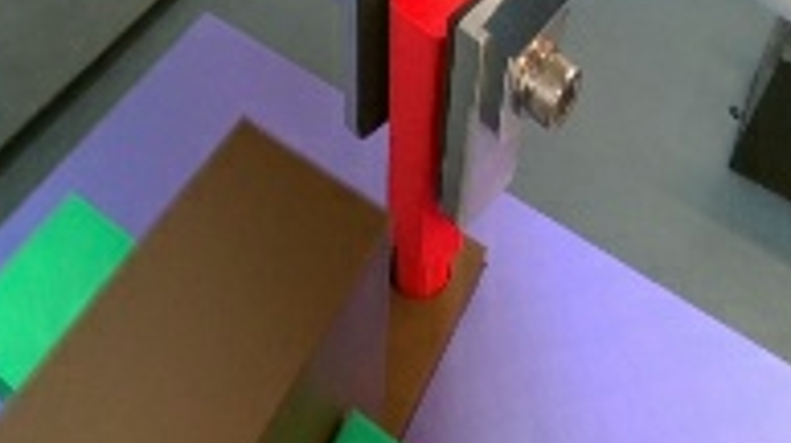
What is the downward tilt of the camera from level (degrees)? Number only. 49
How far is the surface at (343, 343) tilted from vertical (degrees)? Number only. 0
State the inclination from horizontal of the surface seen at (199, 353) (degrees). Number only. 2
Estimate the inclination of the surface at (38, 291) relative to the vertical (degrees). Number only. 90
